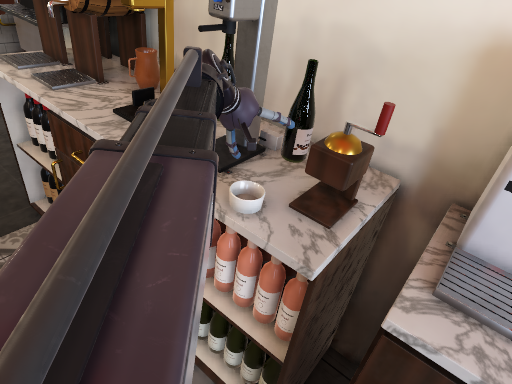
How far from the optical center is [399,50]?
931mm

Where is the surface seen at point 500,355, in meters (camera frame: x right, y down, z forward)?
(0.420, 0.281, 0.594)

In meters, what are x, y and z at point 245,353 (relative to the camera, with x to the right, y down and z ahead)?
(-0.037, 0.567, 1.216)

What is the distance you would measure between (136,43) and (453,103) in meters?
1.260

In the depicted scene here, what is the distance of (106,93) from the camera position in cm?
132.4

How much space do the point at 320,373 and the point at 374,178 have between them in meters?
0.908

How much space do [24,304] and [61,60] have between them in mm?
1697

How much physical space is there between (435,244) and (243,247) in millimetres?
564

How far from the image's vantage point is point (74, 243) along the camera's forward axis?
0.456ft

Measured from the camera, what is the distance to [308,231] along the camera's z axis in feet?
2.629

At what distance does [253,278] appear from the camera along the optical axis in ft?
3.404

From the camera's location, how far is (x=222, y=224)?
3.782 ft

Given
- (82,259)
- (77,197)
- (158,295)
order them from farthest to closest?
(77,197) → (158,295) → (82,259)

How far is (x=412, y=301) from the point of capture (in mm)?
668

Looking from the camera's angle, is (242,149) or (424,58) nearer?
(424,58)

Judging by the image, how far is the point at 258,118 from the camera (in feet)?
3.405

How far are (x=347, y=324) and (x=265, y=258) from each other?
612mm

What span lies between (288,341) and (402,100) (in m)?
0.775

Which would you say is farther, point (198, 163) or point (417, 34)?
point (417, 34)

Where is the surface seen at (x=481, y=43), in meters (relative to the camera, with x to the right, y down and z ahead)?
(0.531, -0.350, 0.816)

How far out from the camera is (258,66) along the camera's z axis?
0.927 meters

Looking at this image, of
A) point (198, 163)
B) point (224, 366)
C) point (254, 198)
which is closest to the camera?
point (198, 163)

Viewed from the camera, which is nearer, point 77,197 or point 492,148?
point 77,197
